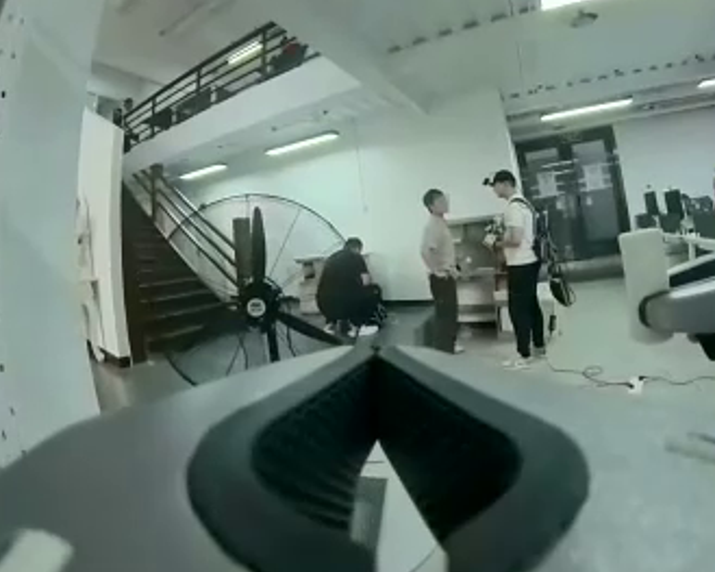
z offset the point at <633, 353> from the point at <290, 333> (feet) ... 3.3
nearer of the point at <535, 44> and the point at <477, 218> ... point at <535, 44>
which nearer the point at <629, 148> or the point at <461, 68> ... point at <461, 68>
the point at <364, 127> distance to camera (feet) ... 12.5
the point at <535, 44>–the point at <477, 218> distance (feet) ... 6.2
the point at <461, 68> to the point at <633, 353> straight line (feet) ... 10.1
